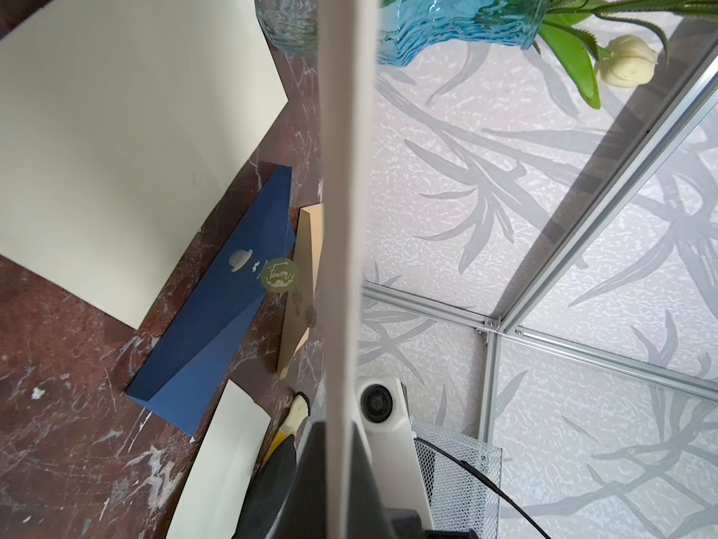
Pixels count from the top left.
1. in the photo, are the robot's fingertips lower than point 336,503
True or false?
False
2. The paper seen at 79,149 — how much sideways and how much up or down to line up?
11.6 centimeters to the left, 5.5 centimeters up
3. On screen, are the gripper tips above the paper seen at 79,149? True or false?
False
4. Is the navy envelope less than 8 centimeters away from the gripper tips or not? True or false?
False
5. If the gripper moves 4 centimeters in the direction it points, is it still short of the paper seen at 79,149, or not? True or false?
True
